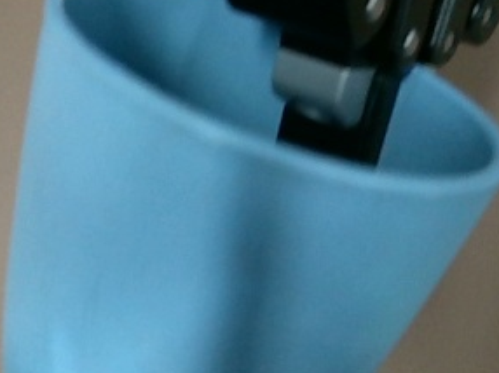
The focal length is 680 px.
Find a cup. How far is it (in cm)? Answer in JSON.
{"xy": [217, 281], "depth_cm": 12.6}
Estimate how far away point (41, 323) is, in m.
0.150
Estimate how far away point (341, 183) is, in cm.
11.3
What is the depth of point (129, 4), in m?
0.174
